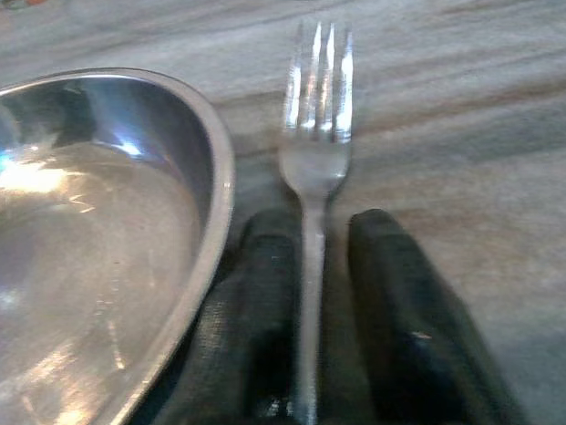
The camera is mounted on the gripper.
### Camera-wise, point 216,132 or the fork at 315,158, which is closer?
Point 216,132 is the nearer one.

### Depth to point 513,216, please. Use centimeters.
Around 9.2 cm.

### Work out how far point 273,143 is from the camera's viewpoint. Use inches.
Somewhere near 4.9 in.

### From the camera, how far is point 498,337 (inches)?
It's 2.9 in away.

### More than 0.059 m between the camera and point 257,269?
yes

